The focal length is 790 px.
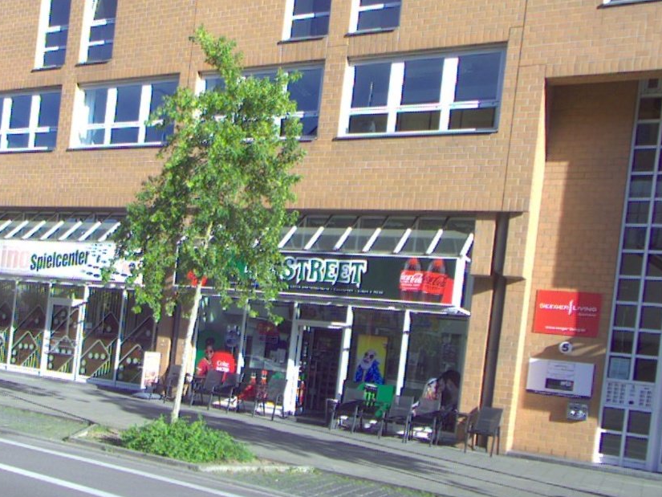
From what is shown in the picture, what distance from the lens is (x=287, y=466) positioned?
40.5 ft

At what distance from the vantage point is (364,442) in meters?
16.1

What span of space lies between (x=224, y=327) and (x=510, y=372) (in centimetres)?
718

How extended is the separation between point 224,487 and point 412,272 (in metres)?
7.76

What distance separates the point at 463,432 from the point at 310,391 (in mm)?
4977

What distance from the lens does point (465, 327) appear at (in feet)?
64.6

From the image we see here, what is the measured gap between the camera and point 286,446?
14.4 meters

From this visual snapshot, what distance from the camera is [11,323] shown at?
22.3 m

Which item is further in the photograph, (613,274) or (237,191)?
(613,274)

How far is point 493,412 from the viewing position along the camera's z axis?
1690 cm

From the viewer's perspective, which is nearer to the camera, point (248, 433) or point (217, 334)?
point (248, 433)

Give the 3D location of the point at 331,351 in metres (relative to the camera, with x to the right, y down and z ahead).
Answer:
(-0.01, 3.09, 25.14)

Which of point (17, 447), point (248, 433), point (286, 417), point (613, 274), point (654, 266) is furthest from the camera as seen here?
point (654, 266)

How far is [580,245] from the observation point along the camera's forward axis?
17.6 meters

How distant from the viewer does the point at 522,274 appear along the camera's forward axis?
1679cm

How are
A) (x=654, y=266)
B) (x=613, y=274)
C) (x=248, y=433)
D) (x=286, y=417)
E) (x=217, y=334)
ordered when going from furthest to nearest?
(x=654, y=266)
(x=217, y=334)
(x=286, y=417)
(x=613, y=274)
(x=248, y=433)

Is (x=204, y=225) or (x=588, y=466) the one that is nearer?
(x=204, y=225)

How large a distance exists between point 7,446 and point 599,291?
39.6ft

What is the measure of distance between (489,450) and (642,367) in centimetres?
506

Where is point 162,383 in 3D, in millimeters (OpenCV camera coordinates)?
(-4301, 3295, 19876)

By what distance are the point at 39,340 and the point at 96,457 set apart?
470 inches

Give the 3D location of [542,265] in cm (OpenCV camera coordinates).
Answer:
(427, 40, 1779)

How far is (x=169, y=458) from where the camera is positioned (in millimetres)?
11226
